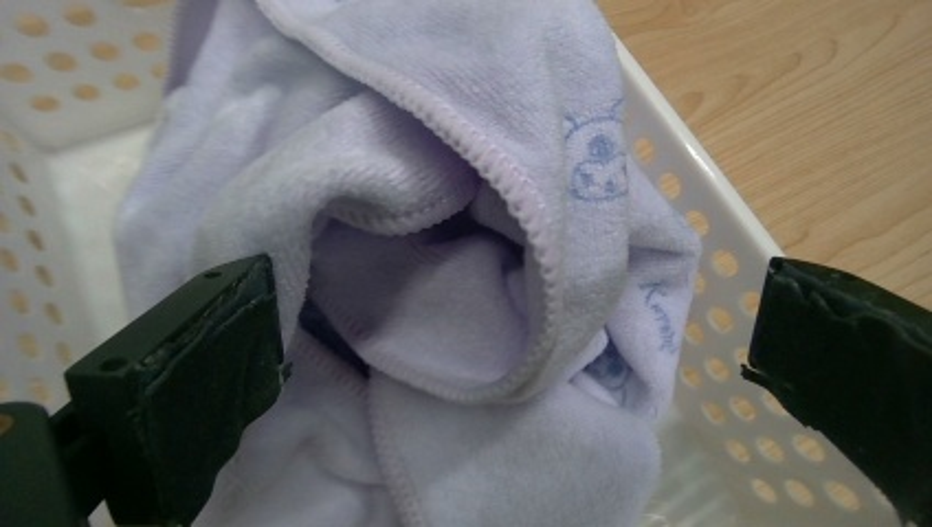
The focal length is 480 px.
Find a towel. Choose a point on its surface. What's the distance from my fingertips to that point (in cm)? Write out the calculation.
Where the fingertips would meet: pixel (506, 295), depth ≈ 11.4 cm
Towel: pixel (390, 148), depth ≈ 9.3 cm
Forward = object depth - fingertip depth = 9.3 - 11.4 = -2.1 cm
Right of the fingertips ≈ -2.4 cm
Down from the fingertips ≈ -3.0 cm
Straight-line distance = sqrt(forward^2 + right^2 + down^2) = sqrt((-2.1)^2 + (-2.4)^2 + (-3.0)^2) = 4.4 cm
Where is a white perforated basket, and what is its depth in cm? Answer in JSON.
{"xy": [755, 471], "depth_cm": 17.1}
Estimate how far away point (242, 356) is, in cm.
7.5
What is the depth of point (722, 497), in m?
0.187
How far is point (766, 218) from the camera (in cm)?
24.4
